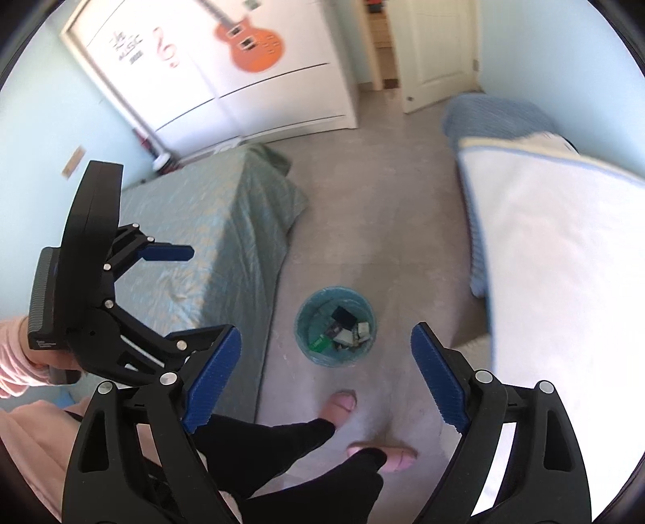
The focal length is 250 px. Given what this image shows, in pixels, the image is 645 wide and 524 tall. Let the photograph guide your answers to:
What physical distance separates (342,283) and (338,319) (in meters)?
0.188

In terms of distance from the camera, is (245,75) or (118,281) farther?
(245,75)

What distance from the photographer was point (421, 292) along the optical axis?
0.929 m

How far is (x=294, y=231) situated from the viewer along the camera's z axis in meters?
1.208

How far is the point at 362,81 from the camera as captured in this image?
1.568 m

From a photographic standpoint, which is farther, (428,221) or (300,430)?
(428,221)

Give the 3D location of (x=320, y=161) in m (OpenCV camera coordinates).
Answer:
(-0.029, -0.602, 1.374)

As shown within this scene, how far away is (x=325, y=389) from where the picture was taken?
0.877 meters

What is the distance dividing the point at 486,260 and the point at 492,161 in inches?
5.69

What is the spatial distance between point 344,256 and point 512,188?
87.1 cm

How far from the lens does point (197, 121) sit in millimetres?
1480

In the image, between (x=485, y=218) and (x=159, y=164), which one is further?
(x=159, y=164)

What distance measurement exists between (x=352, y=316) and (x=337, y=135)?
1.166 meters

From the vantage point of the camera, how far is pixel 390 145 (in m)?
1.296

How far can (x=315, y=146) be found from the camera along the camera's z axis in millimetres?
1456

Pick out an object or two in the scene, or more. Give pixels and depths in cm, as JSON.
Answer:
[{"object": "green cover", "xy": [210, 229], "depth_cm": 76.4}]

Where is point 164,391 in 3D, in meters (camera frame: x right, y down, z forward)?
(-0.053, 0.042, 0.061)

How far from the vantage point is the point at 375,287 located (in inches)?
38.96
